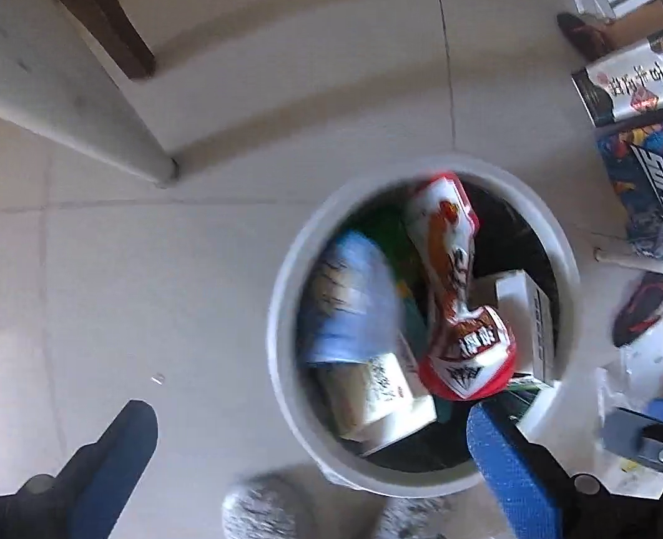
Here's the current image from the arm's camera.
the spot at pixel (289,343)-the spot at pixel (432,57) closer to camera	the spot at pixel (289,343)
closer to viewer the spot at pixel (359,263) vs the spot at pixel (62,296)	the spot at pixel (359,263)
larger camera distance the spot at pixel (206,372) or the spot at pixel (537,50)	the spot at pixel (537,50)
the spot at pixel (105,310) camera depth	0.46m
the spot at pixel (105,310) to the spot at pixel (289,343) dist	0.36m
